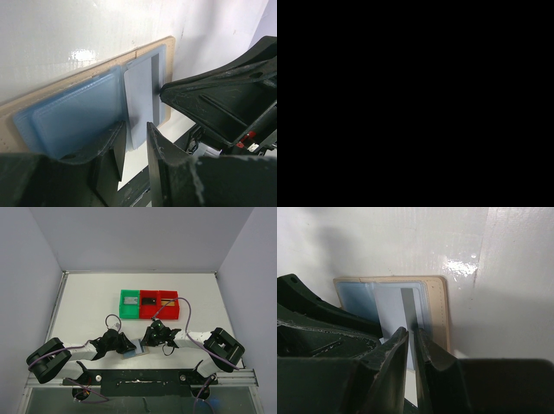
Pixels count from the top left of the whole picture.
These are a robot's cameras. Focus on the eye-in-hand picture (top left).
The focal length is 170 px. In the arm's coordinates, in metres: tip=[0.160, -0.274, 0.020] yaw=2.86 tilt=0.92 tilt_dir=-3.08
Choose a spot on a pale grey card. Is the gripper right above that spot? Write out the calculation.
Pale grey card: pixel (139, 94)
Where the gripper would land: (126, 118)
Offset right in the picture ≈ 0.018 m
Offset up in the picture ≈ 0.017 m
Picture right, in the arm's axes = (cos(yaw), sin(yaw)) = (cos(2.86), sin(2.86)) = (-0.961, 0.278)
Picture up, in the arm's axes = (-sin(yaw), cos(yaw)) = (-0.278, -0.961)
Move = offset right × picture right + offset up × picture up = 0.018 × (-0.961, 0.278) + 0.017 × (-0.278, -0.961) = (-0.022, -0.011) m
Target = tip + move = (0.160, -0.274) + (-0.022, -0.011) = (0.138, -0.285) m
Length of the move = √((-0.022)² + (-0.011)²) = 0.025 m
Lined up (within 0.02 m)? 0.025 ≥ 0.02, so no
